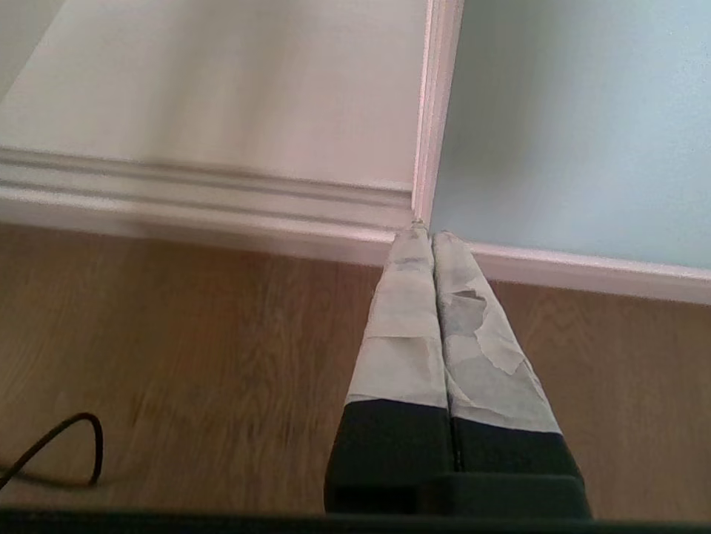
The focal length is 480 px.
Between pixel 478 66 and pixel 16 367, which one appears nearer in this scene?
pixel 478 66

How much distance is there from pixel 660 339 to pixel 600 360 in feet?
0.338

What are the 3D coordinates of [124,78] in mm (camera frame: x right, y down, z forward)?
(-405, -330, 858)

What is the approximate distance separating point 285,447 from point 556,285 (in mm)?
468

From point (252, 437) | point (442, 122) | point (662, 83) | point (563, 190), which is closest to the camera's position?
point (662, 83)

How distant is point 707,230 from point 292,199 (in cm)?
57.2

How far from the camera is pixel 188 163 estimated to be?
0.780 m

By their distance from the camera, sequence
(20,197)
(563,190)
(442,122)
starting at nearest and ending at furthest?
(442,122) → (563,190) → (20,197)

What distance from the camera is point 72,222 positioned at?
2.632 feet

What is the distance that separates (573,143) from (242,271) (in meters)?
0.520

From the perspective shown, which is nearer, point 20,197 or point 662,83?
point 662,83

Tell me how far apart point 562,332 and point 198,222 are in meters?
0.577

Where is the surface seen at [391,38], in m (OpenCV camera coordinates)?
(0.065, -0.415, 0.866)

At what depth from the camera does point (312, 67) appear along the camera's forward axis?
84.6 cm

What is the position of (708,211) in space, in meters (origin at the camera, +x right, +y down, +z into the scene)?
(0.416, -0.066, 0.536)

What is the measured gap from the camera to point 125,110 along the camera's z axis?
82.9cm

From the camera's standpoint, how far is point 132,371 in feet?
2.345

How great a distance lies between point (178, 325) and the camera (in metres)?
0.741

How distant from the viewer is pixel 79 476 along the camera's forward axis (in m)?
0.657

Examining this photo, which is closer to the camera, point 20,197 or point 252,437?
point 252,437

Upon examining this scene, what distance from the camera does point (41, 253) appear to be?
0.804 m

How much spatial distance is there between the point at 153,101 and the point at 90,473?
0.586m

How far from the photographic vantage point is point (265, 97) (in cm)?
82.3
